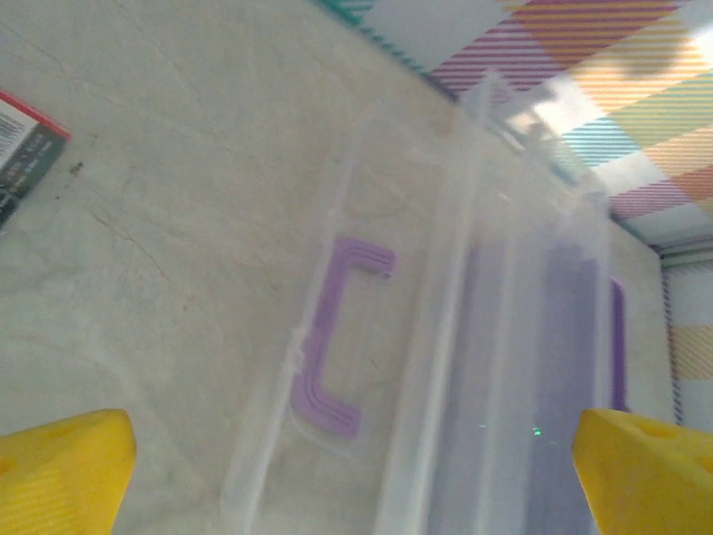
<question>Could you figure out which of the surface at (119,493) and the surface at (252,50) is farther away?</question>
<answer>The surface at (252,50)</answer>
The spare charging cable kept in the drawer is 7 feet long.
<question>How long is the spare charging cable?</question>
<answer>The spare charging cable is 7 feet long.</answer>
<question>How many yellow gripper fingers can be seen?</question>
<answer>There are two yellow gripper fingers.</answer>
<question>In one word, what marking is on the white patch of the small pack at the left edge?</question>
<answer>Barcode</answer>
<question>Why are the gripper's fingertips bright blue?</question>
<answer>They're yellow, not blue.</answer>
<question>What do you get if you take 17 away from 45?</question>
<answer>Taking 17 away from 45 leaves 28.</answer>
